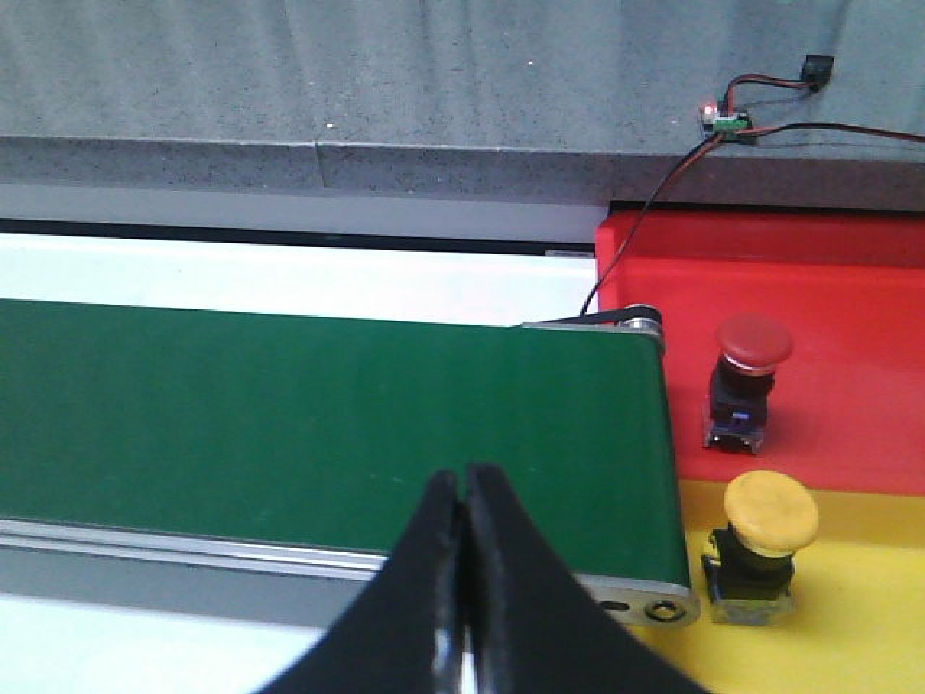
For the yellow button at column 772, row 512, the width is 0.037 m.
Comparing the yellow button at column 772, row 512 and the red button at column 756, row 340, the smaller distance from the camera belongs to the yellow button.
